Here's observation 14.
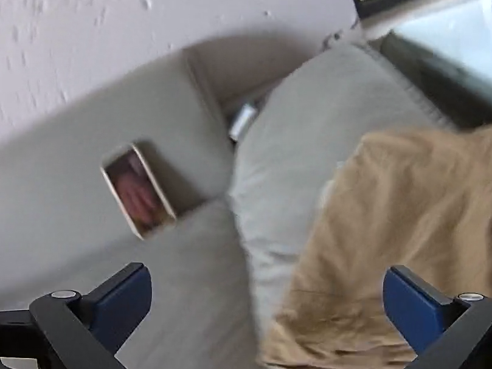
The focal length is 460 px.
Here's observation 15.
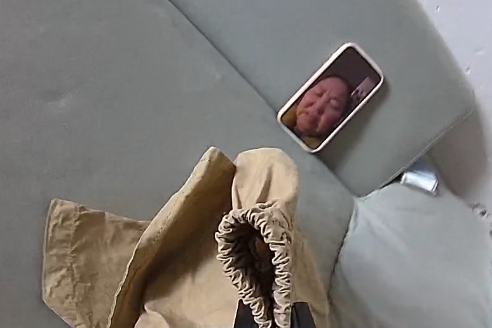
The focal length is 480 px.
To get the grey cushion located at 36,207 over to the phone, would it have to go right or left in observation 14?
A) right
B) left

A)

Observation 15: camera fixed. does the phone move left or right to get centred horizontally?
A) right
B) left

B)

